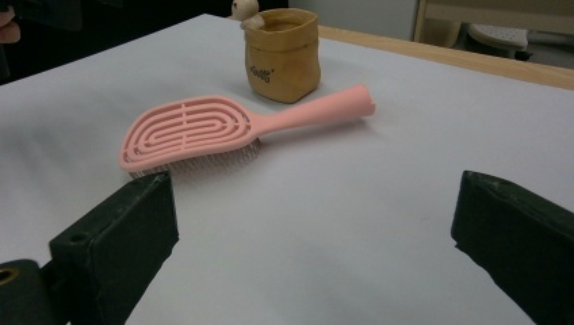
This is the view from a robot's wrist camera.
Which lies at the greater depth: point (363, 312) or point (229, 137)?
point (229, 137)
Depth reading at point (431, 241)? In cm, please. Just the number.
18.0
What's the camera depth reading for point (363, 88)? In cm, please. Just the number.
25.5
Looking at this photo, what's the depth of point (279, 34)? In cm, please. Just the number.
26.7
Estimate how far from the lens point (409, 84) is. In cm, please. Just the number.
32.0
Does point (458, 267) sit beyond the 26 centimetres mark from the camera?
No
